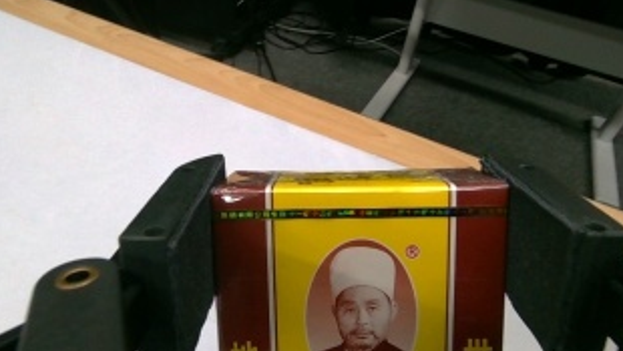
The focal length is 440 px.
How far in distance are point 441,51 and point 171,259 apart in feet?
6.61

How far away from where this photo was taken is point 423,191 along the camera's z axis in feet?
0.27

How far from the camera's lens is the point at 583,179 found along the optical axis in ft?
4.69

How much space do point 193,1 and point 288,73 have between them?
16.37 inches

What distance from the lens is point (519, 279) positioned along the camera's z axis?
8.3cm

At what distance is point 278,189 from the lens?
0.275ft

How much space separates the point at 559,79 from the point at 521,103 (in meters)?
0.33

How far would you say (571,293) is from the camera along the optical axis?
0.07 meters

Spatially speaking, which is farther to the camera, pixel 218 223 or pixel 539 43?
pixel 539 43

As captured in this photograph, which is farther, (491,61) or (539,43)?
(491,61)

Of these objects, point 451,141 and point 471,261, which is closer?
point 471,261

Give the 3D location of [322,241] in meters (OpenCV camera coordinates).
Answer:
(0.002, 0.013, 0.085)

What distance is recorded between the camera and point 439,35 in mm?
1885

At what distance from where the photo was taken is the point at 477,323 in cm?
8.7

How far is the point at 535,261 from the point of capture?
0.254 feet

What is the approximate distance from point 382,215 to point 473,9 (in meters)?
1.59

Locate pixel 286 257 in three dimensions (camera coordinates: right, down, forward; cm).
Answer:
(-0.5, 1.6, 8.6)

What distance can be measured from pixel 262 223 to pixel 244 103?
345 millimetres

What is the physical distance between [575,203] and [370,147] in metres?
0.31

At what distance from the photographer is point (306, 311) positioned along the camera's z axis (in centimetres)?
8.8

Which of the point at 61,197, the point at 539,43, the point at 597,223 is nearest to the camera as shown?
the point at 597,223

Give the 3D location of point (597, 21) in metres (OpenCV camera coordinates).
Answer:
(1.009, -0.545, 1.491)

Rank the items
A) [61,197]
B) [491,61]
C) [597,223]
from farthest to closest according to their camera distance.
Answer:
[491,61], [61,197], [597,223]
